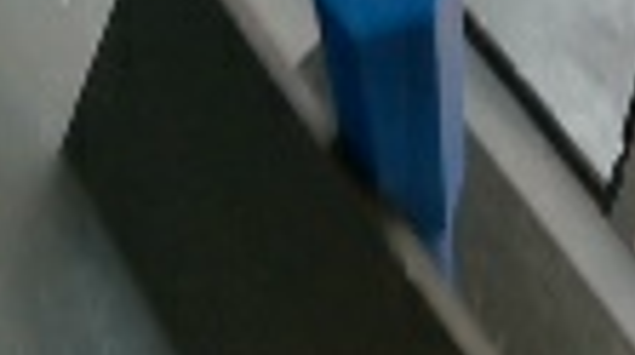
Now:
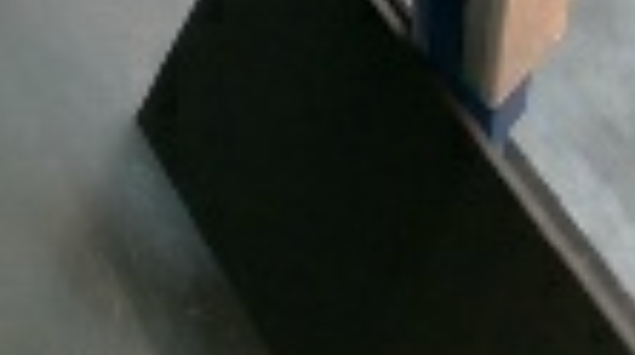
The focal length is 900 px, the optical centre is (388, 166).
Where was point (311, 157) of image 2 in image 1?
[209, 186]
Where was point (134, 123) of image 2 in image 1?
[58, 154]
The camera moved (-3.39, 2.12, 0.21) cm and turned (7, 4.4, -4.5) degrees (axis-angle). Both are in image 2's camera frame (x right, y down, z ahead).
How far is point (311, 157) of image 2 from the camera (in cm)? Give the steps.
Same point in image 1: (209, 186)
Lens distortion: small
Corrected for the turn = (209, 186) rotated by (-7, -4.4, 4.5) degrees = (128, 281)
Parallax in x = 128 − 311 = -183 px
Pixels from centre = 128 − 388 = -260 px
Depth = (focal length × move right − pixels from centre × move ahead) / parallax = (900 × (-3.39) − (-260) × 0.21) / (-183) = (-3051 − (-54.6)) / (-183) = -2996.4 / (-183) = 16.4 cm
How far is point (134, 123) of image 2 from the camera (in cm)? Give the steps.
Same point in image 1: (58, 154)
Lens distortion: small, but non-square pixels can throw off triangulation
Depth by eye ≈ 18.4 cm
